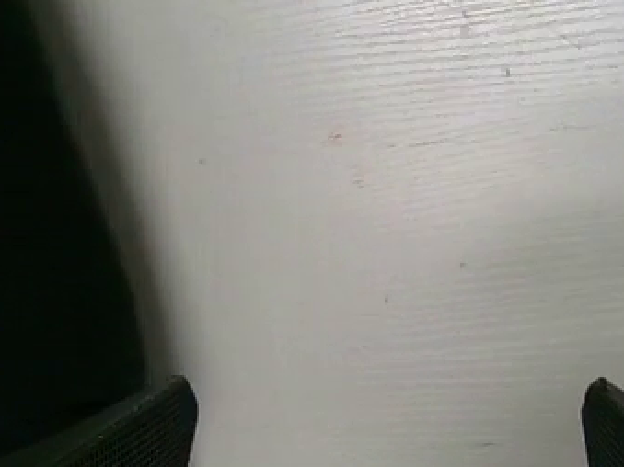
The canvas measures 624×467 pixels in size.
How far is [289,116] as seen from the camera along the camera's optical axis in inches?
12.70

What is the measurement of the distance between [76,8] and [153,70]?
0.155ft

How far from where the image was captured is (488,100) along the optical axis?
11.43 inches

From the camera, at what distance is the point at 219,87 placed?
1.094 ft

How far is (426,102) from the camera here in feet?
0.983

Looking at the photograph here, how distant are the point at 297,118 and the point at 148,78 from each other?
7.4cm

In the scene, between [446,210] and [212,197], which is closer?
[446,210]

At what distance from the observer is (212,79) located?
33.5 cm

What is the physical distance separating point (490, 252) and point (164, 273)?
155 millimetres

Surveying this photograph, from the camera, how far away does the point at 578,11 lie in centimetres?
27.4

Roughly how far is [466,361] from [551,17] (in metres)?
0.144

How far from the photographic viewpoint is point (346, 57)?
1.019ft

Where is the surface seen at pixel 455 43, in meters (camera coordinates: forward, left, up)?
(0.293, -0.058, 0.076)

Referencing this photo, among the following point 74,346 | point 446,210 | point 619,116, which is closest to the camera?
point 619,116

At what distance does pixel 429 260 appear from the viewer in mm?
305

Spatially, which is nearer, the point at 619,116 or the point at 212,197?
the point at 619,116

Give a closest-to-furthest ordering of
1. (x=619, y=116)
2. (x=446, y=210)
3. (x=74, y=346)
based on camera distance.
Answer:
(x=619, y=116)
(x=446, y=210)
(x=74, y=346)

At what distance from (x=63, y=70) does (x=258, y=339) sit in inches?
6.08

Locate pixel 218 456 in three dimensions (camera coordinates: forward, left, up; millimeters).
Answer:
(355, 46, -110)

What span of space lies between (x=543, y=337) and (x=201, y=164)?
0.560ft

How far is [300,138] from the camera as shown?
0.322 m

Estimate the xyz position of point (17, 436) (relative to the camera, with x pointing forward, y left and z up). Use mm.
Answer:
(332, 130, -91)

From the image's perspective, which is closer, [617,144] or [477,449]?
[617,144]
